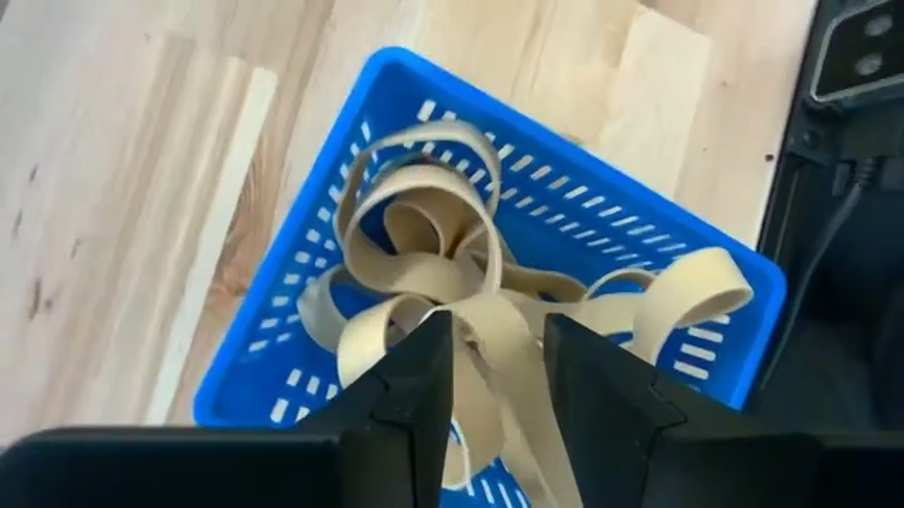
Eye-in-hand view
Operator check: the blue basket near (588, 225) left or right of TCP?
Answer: Right
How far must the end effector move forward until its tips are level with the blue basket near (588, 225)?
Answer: 6.9 centimeters
